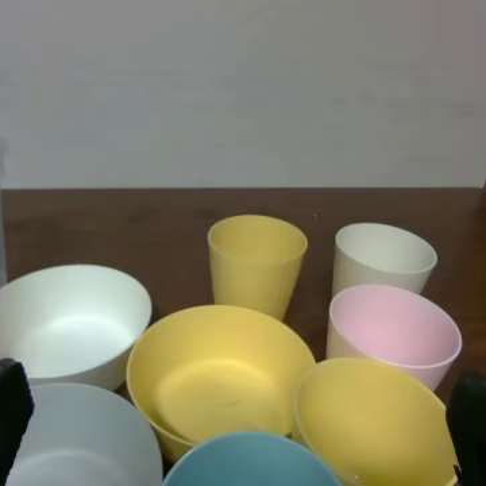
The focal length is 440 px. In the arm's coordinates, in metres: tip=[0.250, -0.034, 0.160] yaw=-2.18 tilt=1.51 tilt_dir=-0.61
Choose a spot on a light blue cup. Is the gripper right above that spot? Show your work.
Light blue cup: at (246, 458)
Where the gripper would land: below the image
Gap right in the image ≈ 0.007 m
Gap up in the image ≈ 0.058 m
Image right, in the arm's axes = (cos(yaw), sin(yaw)) = (cos(-2.18), sin(-2.18)) = (-0.572, -0.820)
Image up, in the arm's axes = (-sin(yaw), cos(yaw)) = (0.820, -0.572)
Move = gap right × image right + gap up × image up = 0.007 × (-0.572, -0.820) + 0.058 × (0.820, -0.572) = (0.044, -0.039) m
Goal = tip + move = (0.250, -0.034) + (0.044, -0.039) = (0.294, -0.073) m
Distance to move = √(0.044² + (-0.039)²) = 0.059 m
Lined up (within 0.02 m)? 0.059 ≥ 0.02, so no
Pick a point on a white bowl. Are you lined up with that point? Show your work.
White bowl: at (64, 321)
Where the gripper would land: below the image
Gap right in the image ≈ -0.136 m
Gap up in the image ≈ 0.215 m
Image right, in the arm's axes = (cos(yaw), sin(yaw)) = (cos(-2.18), sin(-2.18)) = (-0.572, -0.820)
Image up, in the arm's axes = (-sin(yaw), cos(yaw)) = (0.820, -0.572)
Move = gap right × image right + gap up × image up = -0.136 × (-0.572, -0.820) + 0.215 × (0.820, -0.572) = (0.254, -0.011) m
Goal = tip + move = (0.250, -0.034) + (0.254, -0.011) = (0.504, -0.045) m
Distance to move = √(0.254² + (-0.011)²) = 0.254 m
Lined up (within 0.02 m)? 0.254 ≥ 0.02, so no
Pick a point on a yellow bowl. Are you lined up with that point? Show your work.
Yellow bowl: at (219, 359)
Where the gripper would land: below the image
Gap right in the image ≈ -0.008 m
Gap up in the image ≈ 0.185 m
Image right, in the arm's axes = (cos(yaw), sin(yaw)) = (cos(-2.18), sin(-2.18)) = (-0.572, -0.820)
Image up, in the arm's axes = (-sin(yaw), cos(yaw)) = (0.820, -0.572)
Move = gap right × image right + gap up × image up = -0.008 × (-0.572, -0.820) + 0.185 × (0.820, -0.572) = (0.156, -0.099) m
Goal = tip + move = (0.250, -0.034) + (0.156, -0.099) = (0.406, -0.133) m
Distance to move = √(0.156² + (-0.099)²) = 0.185 m
Lined up (within 0.02 m)? 0.185 ≥ 0.02, so no
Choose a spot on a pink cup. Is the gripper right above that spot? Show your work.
Pink cup: at (390, 326)
Where the gripper would land: below the image
Gap right in the image ≈ 0.112 m
Gap up in the image ≈ 0.177 m
Image right, in the arm's axes = (cos(yaw), sin(yaw)) = (cos(-2.18), sin(-2.18)) = (-0.572, -0.820)
Image up, in the arm's axes = (-sin(yaw), cos(yaw)) = (0.820, -0.572)
Move = gap right × image right + gap up × image up = 0.112 × (-0.572, -0.820) + 0.177 × (0.820, -0.572) = (0.081, -0.193) m
Goal = tip + move = (0.250, -0.034) + (0.081, -0.193) = (0.331, -0.227) m
Distance to move = √(0.081² + (-0.193)²) = 0.209 m
Lined up (within 0.02 m)? 0.209 ≥ 0.02, so no
